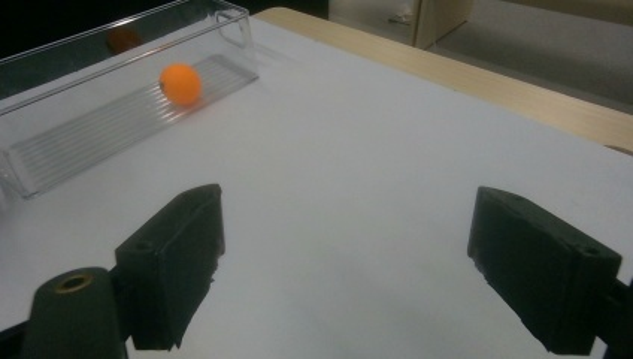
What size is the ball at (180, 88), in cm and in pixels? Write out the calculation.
Real size ≈ 4.3 cm
Endpoints: (180, 63), (180, 105)
Size in the image = 105 − 63 = 42 px
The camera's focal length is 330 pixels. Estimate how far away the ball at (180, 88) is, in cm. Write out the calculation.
Depth = focal length × real size ÷ size in the image = 330 × 4.3 ÷ 42 = 33.8 cm
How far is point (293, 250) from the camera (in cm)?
22.3
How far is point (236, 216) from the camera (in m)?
0.25
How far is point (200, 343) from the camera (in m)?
0.19
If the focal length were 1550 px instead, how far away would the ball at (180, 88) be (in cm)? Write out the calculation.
Depth = focal length × real size ÷ size in the image = 1550 × 4.3 ÷ 42 = 158.7 cm
